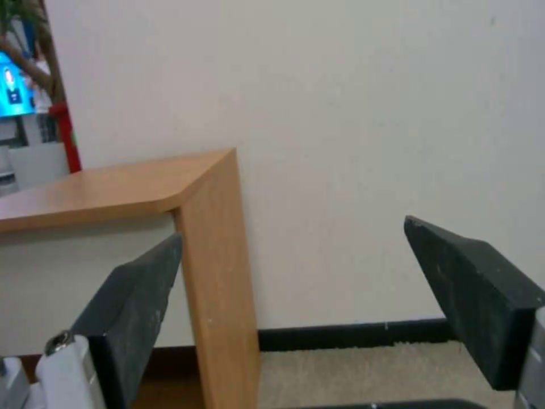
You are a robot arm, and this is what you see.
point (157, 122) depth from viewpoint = 687 mm.
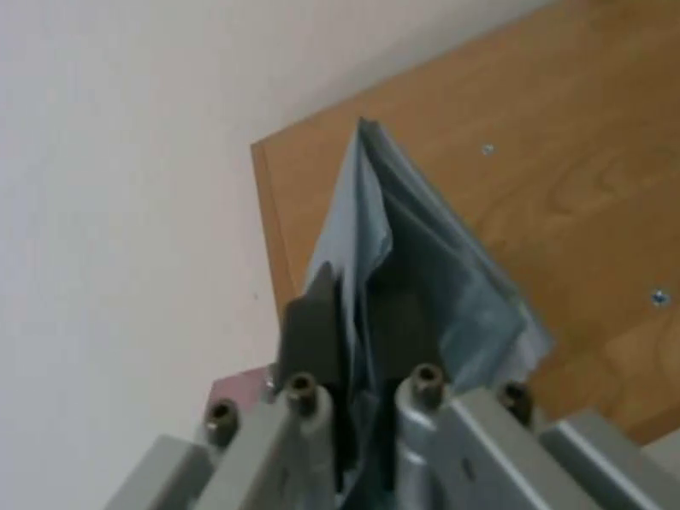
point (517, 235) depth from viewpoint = 233 mm.
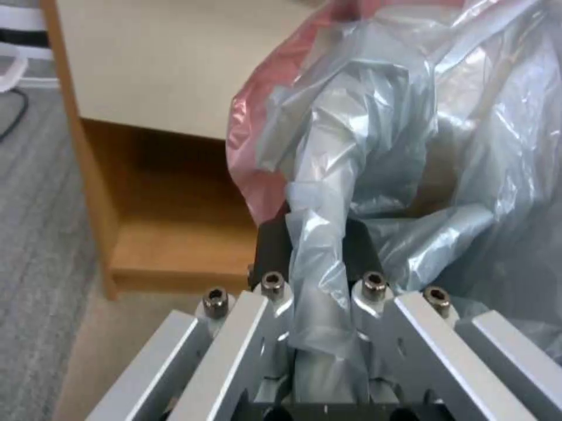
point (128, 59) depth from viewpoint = 281 mm.
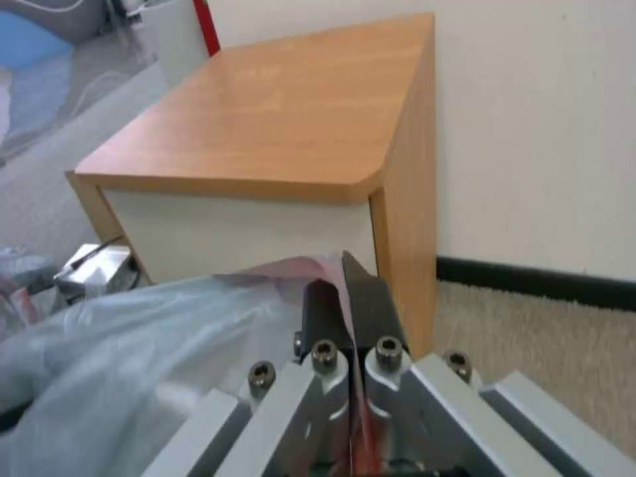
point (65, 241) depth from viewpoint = 1275 mm.
